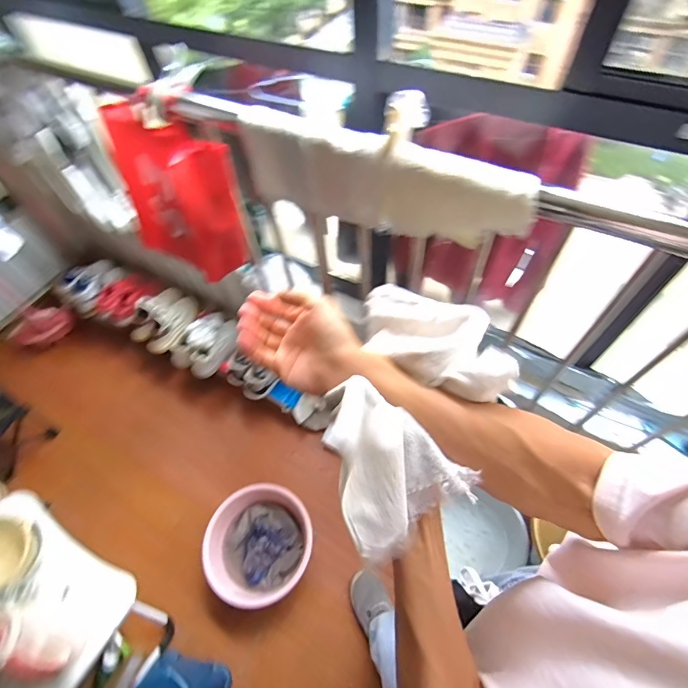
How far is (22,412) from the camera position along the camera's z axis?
4.864ft

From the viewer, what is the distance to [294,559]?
127.6 centimetres

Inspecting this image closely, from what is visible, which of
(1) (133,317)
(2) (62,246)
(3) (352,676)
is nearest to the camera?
(3) (352,676)

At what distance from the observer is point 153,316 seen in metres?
1.619

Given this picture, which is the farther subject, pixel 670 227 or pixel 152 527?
pixel 152 527

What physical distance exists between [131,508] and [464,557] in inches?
46.06

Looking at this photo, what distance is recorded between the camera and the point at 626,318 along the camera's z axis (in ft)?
3.405

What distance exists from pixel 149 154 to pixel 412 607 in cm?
108.7

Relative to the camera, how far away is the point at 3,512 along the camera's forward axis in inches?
44.75

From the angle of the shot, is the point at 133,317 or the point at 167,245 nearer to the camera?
the point at 167,245

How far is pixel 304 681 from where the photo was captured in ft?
3.785

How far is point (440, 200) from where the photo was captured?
2.272ft

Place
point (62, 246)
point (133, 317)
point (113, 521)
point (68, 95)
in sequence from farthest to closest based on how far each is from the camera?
point (62, 246)
point (133, 317)
point (113, 521)
point (68, 95)

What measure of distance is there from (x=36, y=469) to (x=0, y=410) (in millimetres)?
255

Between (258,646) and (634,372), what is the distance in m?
1.340

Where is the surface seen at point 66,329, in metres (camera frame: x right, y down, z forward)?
(-1.213, -0.062, 1.711)

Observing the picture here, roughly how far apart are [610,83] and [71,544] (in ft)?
5.665

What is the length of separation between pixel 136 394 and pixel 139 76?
3.761 ft

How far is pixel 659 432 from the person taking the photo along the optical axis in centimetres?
105.2

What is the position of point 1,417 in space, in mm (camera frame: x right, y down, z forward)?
(-1252, 269, 1433)

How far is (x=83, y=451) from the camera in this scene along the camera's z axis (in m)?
1.524

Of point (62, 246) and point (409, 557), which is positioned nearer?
point (409, 557)

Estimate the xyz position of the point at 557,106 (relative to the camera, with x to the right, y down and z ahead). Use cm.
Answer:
(35.7, -39.7, 65.4)
